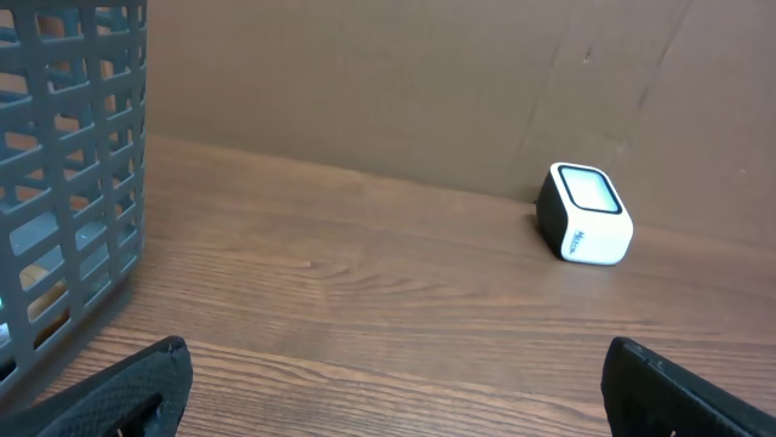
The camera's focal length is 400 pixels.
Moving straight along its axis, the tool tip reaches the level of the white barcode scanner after 0.35 m.
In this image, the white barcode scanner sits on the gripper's right.
